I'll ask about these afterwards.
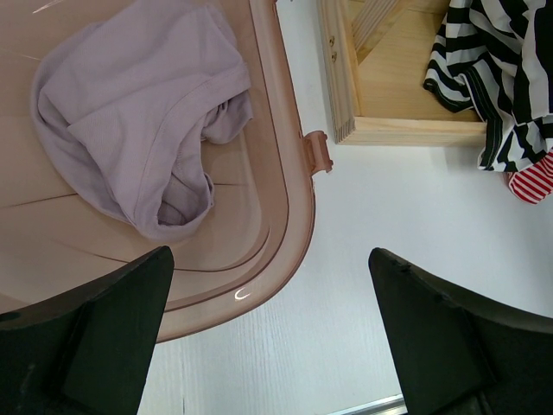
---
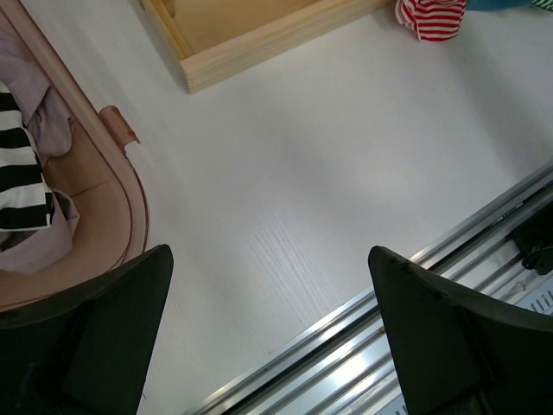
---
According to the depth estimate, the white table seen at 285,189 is 410mm from the camera.
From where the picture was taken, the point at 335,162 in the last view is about 425mm away.
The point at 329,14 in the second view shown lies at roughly 407mm from the camera.
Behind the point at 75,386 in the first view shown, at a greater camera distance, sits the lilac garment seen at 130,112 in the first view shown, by 225mm.
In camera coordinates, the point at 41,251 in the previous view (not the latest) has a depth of 315mm.
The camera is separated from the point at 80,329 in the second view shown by 79mm.
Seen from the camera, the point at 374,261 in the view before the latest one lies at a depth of 146mm.
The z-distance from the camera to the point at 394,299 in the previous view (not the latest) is 120mm.
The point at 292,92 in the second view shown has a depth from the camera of 428mm.
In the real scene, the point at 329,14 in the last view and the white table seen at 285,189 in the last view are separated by 221mm, point to point.
